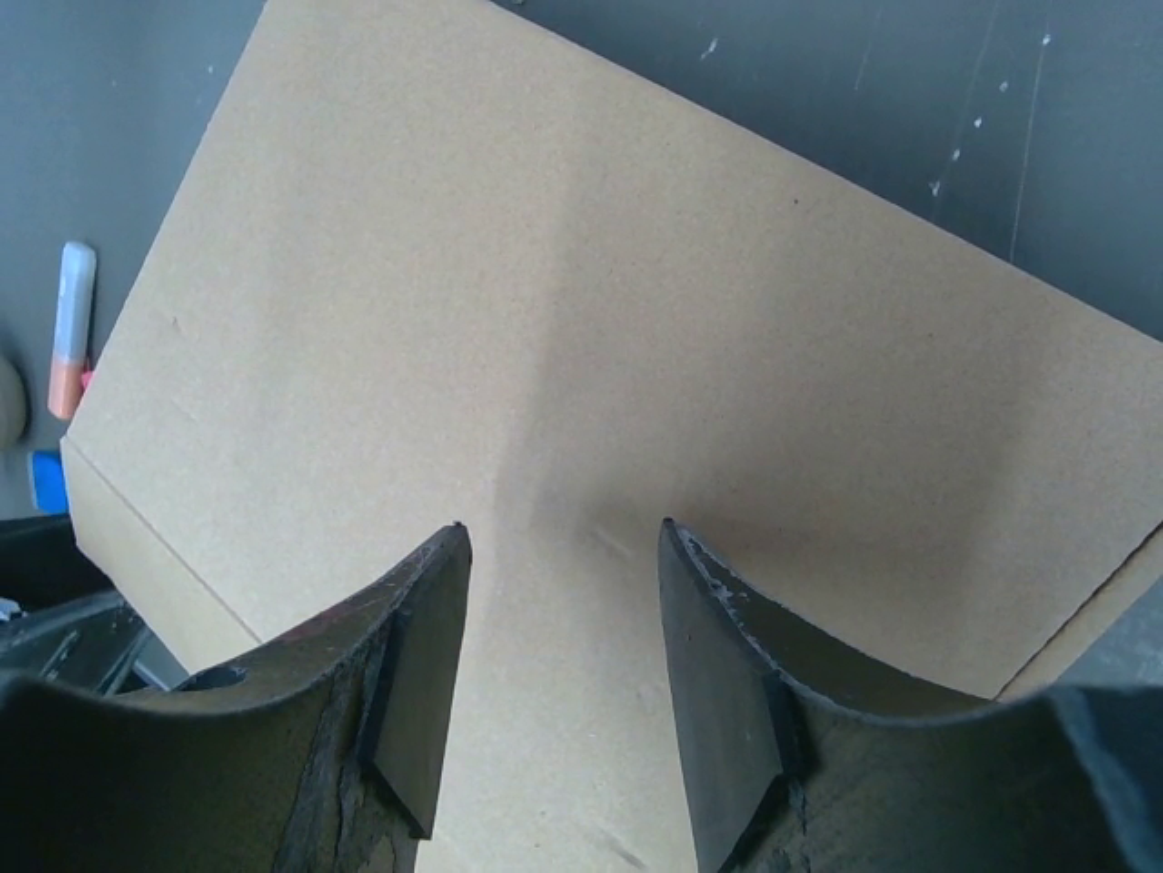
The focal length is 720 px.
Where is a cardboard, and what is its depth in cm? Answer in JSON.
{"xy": [466, 277], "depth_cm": 17.3}
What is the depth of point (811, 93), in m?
0.194
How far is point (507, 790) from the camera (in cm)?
17.2
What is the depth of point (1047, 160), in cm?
16.6
